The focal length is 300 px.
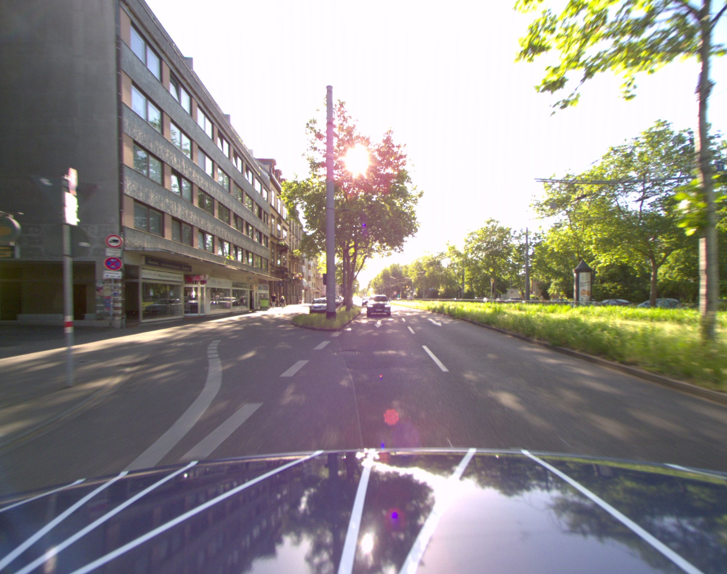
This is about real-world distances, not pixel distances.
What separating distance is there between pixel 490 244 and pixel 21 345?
182 feet

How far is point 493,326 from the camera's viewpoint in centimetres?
1159

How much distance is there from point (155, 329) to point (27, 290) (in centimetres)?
999

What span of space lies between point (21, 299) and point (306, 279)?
148 feet

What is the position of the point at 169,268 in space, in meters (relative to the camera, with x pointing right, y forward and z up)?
(-10.73, 16.87, 1.00)

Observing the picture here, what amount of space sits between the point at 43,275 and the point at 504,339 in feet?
79.8

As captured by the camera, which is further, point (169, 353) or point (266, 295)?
point (266, 295)

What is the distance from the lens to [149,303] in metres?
20.3

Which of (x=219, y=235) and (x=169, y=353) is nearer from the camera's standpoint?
(x=169, y=353)

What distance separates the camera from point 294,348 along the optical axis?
9519 millimetres

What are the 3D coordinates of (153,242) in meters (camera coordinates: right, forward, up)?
(-10.73, 15.71, 2.24)

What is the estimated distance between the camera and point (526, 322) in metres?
9.47

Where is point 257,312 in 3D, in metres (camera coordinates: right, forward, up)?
(-10.29, 29.11, -2.49)

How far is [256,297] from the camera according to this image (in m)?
32.7

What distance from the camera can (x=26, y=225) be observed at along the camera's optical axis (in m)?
13.5

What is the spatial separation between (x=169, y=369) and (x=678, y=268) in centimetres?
7369

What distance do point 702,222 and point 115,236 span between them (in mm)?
18687

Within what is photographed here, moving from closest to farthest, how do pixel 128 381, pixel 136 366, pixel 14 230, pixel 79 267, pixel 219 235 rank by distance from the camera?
pixel 128 381 < pixel 136 366 < pixel 14 230 < pixel 79 267 < pixel 219 235

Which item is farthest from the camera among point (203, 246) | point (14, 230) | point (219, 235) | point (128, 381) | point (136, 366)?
point (219, 235)

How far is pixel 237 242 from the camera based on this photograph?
26.8 meters

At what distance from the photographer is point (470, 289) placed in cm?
6215

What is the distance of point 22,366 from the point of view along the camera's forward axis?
7445 mm
